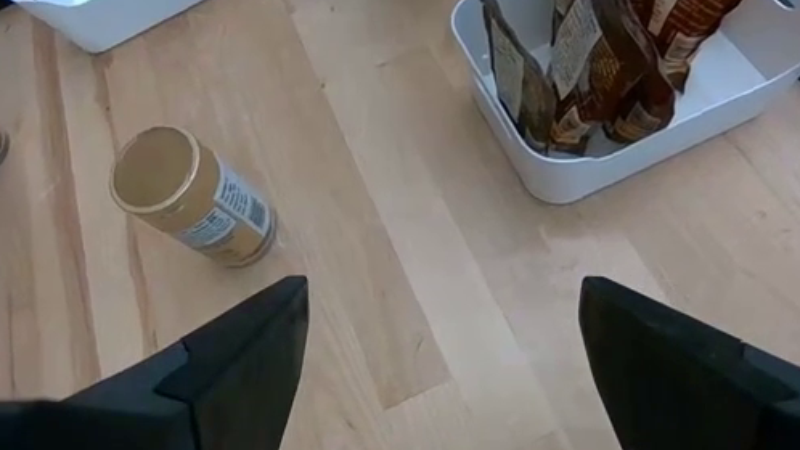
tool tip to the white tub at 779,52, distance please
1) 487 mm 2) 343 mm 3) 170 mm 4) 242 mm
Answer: 2
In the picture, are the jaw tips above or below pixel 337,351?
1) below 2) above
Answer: 2
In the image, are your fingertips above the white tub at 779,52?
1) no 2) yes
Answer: 1
